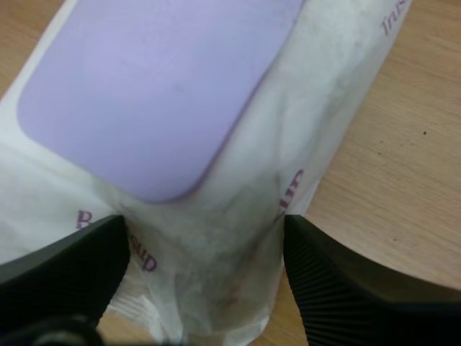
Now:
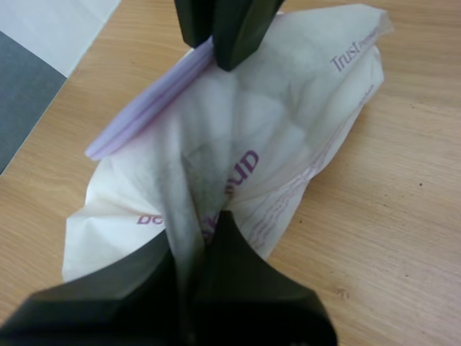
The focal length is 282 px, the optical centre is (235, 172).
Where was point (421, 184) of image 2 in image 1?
[424, 133]
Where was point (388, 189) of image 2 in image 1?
[386, 135]
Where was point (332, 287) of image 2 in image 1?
hidden
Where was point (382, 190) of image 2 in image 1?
[379, 136]
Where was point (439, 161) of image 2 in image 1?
[450, 108]
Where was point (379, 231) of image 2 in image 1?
[369, 184]
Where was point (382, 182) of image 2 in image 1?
[380, 126]
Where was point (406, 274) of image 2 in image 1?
[395, 238]
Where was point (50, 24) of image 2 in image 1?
out of view
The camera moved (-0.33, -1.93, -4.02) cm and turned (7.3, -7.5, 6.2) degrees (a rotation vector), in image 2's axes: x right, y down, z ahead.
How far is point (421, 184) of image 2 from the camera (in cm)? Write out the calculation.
Same point in image 1: (424, 133)
Lens distortion: small
Without the rotation = (424, 133) rotated by (-7.3, 7.5, -6.2) degrees = (475, 143)
Parallax in x = 475 − 421 = 54 px
Pixels from centre = 475 − 235 = 240 px
Depth = (focal length × move right − pixels from centre × move ahead) ÷ parallax = (282 × (-0.33) − 240 × (-4.02)) ÷ 54 = (-93.06 − (-964.8)) ÷ 54 = 871.74 ÷ 54 = 16.1 cm
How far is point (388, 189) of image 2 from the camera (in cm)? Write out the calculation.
Same point in image 1: (386, 135)
Lens distortion: small
Without the rotation = (386, 135) rotated by (-7.3, 7.5, -6.2) degrees = (432, 150)
Parallax in x = 432 − 388 = 44 px
Pixels from centre = 432 − 235 = 197 px
Depth = (focal length × move right − pixels from centre × move ahead) ÷ parallax = (282 × (-0.33) − 197 × (-4.02)) ÷ 44 = (-93.06 − (-791.94)) ÷ 44 = 698.88 ÷ 44 = 15.9 cm
